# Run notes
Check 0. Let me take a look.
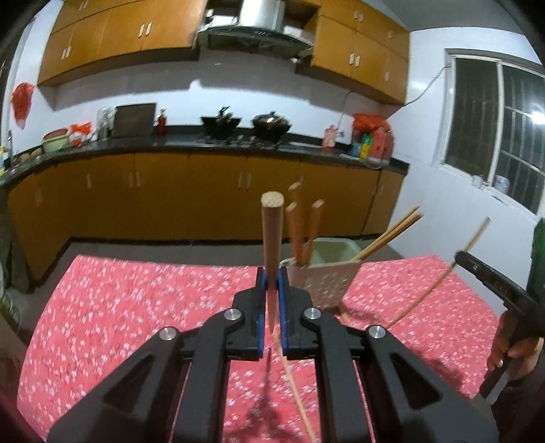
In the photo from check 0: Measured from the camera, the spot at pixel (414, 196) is 1.67 m away.
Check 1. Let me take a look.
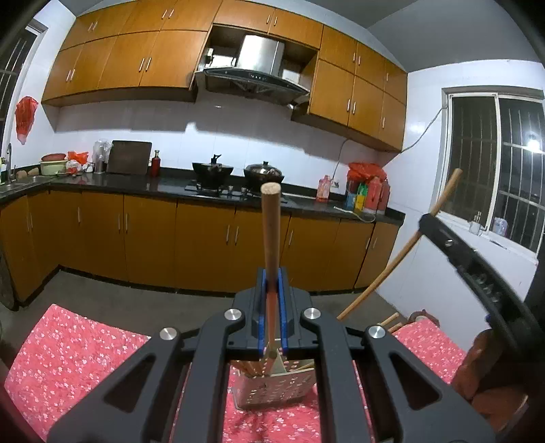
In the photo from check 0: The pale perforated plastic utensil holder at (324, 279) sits 0.31 m from the camera.
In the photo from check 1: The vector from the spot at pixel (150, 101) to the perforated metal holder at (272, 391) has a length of 2.08 m.
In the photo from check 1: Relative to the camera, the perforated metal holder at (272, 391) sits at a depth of 0.25 m.
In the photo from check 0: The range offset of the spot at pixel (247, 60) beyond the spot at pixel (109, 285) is 1.12 m.
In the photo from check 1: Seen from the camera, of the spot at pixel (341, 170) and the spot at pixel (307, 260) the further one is the spot at pixel (341, 170).
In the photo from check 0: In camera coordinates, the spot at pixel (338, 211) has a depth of 1.73 m.
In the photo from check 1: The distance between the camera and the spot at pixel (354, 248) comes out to 1.68 m.
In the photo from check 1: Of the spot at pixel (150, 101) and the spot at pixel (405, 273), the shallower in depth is the spot at pixel (150, 101).
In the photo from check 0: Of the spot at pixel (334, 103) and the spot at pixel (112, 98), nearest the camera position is the spot at pixel (112, 98).
